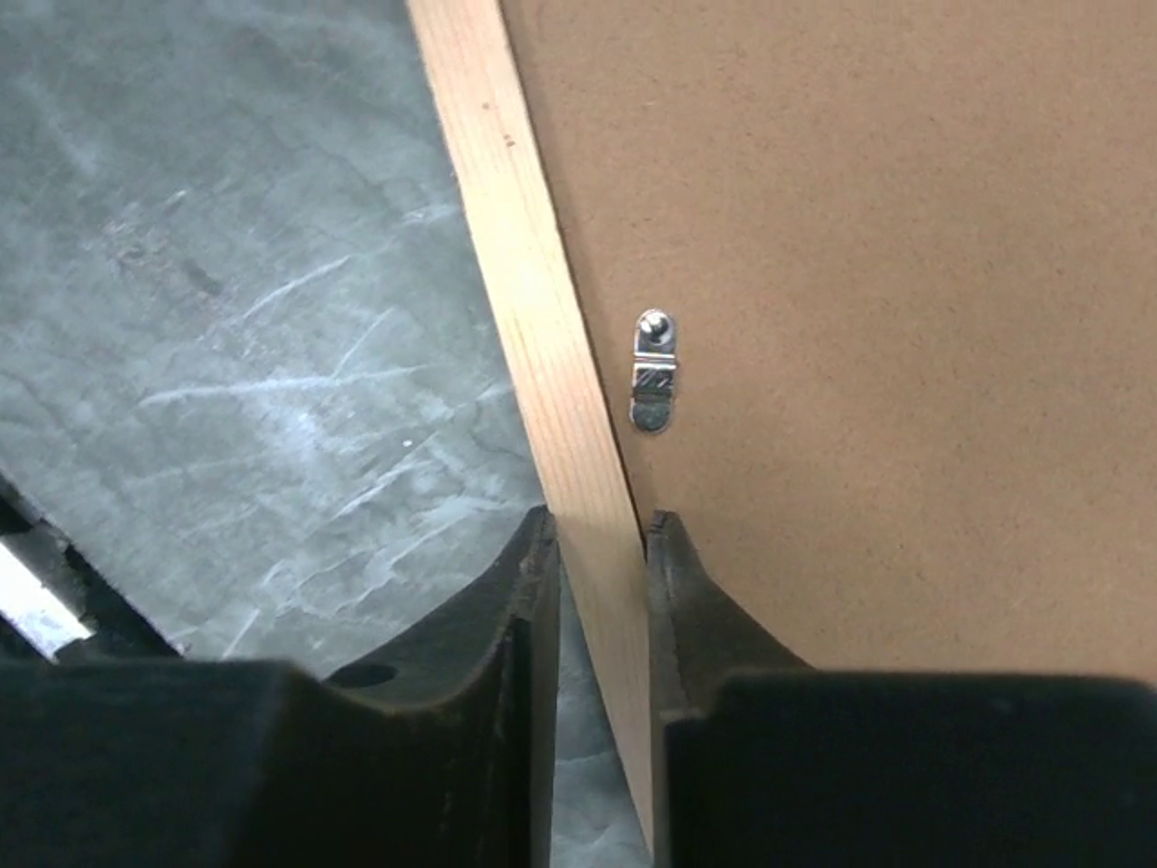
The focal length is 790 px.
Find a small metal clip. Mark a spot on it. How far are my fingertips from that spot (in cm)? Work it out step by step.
Where the fingertips would meet: at (609, 529), depth ≈ 14.9 cm
Small metal clip: at (655, 371), depth ≈ 15.0 cm
Forward = object depth - fingertip depth = 15.0 - 14.9 = 0.1 cm
Right of the fingertips ≈ 0.9 cm
Down from the fingertips ≈ -3.0 cm
Distance = √(forward² + right² + down²) = √(0.1² + 0.9² + (-3.0)²) = 3.1 cm
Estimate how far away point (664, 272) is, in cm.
14.9
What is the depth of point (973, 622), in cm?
16.2
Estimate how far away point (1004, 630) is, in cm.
16.3
